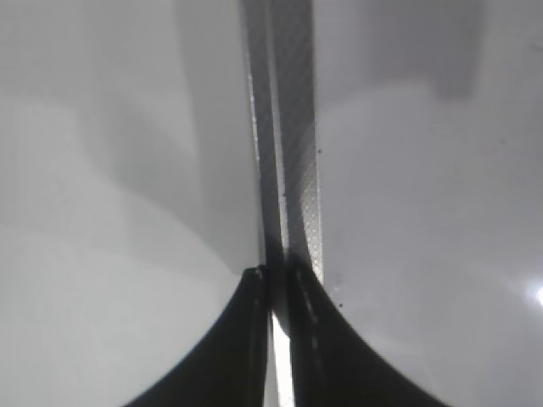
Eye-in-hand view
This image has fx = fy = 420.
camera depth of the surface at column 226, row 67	10.0 cm.
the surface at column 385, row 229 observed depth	11.9 cm.
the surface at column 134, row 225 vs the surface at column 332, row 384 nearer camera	The surface at column 332, row 384.
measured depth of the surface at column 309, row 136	10.7 cm.
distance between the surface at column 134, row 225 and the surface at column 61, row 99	3.6 cm.
